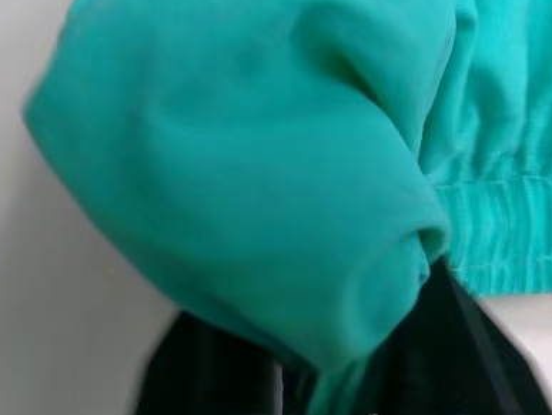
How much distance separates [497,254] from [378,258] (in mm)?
50

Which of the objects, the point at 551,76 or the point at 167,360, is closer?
the point at 167,360

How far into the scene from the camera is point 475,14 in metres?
0.093

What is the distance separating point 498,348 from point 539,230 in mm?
46

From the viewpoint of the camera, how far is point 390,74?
0.203ft

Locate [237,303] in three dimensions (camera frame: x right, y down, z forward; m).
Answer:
(-0.004, 0.010, 0.060)

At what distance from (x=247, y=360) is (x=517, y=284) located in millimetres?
61

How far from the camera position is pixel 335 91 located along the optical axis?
2.41 inches

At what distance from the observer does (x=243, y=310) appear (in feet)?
0.201

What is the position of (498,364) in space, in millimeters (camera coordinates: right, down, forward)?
(25, 17, 63)

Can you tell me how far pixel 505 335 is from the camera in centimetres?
6.6

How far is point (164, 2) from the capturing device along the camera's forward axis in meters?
0.060

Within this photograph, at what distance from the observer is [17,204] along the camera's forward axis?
129 millimetres

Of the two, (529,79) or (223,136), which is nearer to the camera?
(223,136)

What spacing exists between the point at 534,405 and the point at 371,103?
0.038m

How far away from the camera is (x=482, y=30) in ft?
0.310

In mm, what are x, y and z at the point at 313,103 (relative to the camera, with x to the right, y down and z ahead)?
(4, -11, 61)

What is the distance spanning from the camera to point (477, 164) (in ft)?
0.329

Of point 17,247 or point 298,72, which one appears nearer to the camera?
point 298,72
